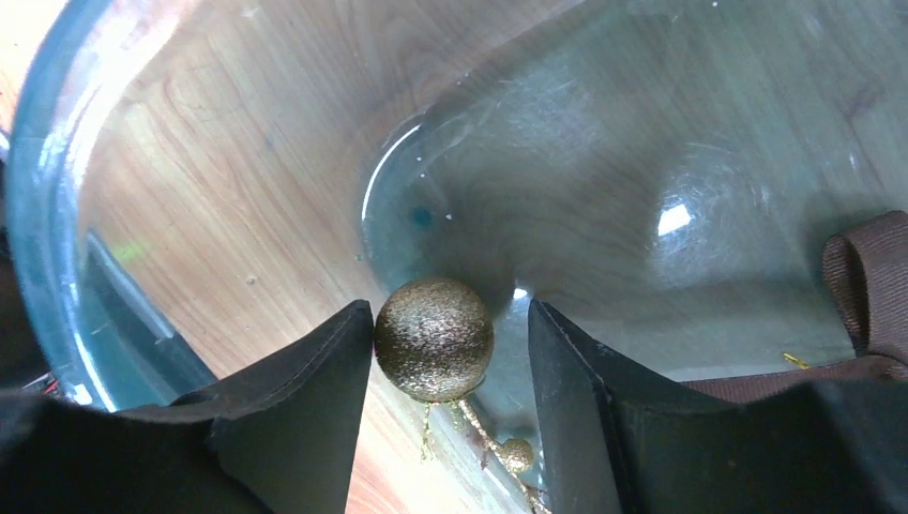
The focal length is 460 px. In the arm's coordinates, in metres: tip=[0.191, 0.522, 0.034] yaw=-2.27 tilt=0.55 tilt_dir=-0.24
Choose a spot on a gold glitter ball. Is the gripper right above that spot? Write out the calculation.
Gold glitter ball: at (434, 337)
Going straight down, the gripper lands at: (431, 310)
Error right in the image ≈ 0.007 m
Error up in the image ≈ 0.002 m
Image right, in the arm's axes = (cos(yaw), sin(yaw)) = (cos(-2.27), sin(-2.27)) = (-0.644, -0.765)
Image up, in the arm's axes = (-sin(yaw), cos(yaw)) = (0.765, -0.644)
Move = error right * image right + error up * image up = 0.007 * (-0.644, -0.765) + 0.002 * (0.765, -0.644) = (-0.003, -0.007) m
Target = tip + move = (0.191, 0.522) + (-0.003, -0.007) = (0.188, 0.515) m
Distance to move = sqrt((-0.003)^2 + (-0.007)^2) = 0.008 m
Lined up (within 0.02 m)? 0.008 < 0.02, so yes
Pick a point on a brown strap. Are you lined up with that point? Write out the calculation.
Brown strap: at (867, 290)
Going straight down, the gripper lands at: (431, 310)
Error right in the image ≈ 0.115 m
Error up in the image ≈ 0.019 m
Image right, in the arm's axes = (cos(yaw), sin(yaw)) = (cos(-2.27), sin(-2.27)) = (-0.644, -0.765)
Image up, in the arm's axes = (-sin(yaw), cos(yaw)) = (0.765, -0.644)
Move = error right * image right + error up * image up = 0.115 * (-0.644, -0.765) + 0.019 * (0.765, -0.644) = (-0.060, -0.100) m
Target = tip + move = (0.191, 0.522) + (-0.060, -0.100) = (0.131, 0.422) m
Distance to move = sqrt((-0.060)^2 + (-0.100)^2) = 0.117 m
Lined up (within 0.02 m)? 0.117 >= 0.02, so no
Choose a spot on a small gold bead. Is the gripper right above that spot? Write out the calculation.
Small gold bead: at (517, 453)
Going straight down, the gripper lands at: (431, 310)
Error right in the image ≈ 0.029 m
Error up in the image ≈ -0.067 m
Image right, in the arm's axes = (cos(yaw), sin(yaw)) = (cos(-2.27), sin(-2.27)) = (-0.644, -0.765)
Image up, in the arm's axes = (-sin(yaw), cos(yaw)) = (0.765, -0.644)
Move = error right * image right + error up * image up = 0.029 * (-0.644, -0.765) + (-0.067) * (0.765, -0.644) = (-0.070, 0.021) m
Target = tip + move = (0.191, 0.522) + (-0.070, 0.021) = (0.121, 0.543) m
Distance to move = sqrt((-0.070)^2 + 0.021^2) = 0.073 m
Lined up (within 0.02 m)? 0.073 >= 0.02, so no
